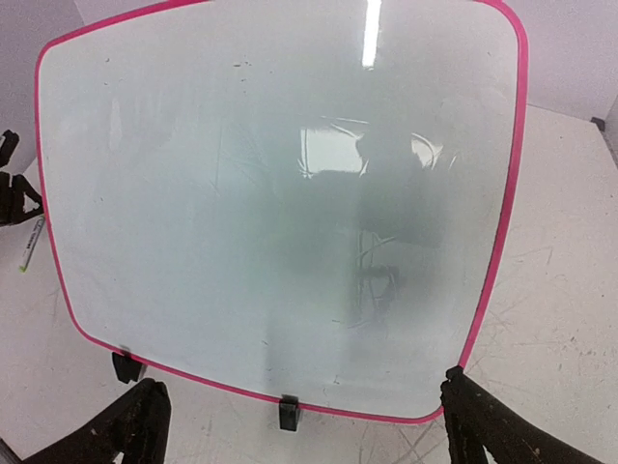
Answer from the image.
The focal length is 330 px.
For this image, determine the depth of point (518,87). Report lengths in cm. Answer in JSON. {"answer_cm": 13.2}
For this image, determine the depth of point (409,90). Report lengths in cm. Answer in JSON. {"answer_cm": 14.7}
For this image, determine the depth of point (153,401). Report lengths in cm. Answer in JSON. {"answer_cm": 8.7}
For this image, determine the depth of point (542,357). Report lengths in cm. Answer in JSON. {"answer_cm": 24.1}
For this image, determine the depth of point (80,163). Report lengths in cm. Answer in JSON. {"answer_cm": 20.6}
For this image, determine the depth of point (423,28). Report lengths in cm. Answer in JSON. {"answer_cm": 13.5}
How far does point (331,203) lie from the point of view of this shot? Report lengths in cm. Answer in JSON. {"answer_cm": 17.5}
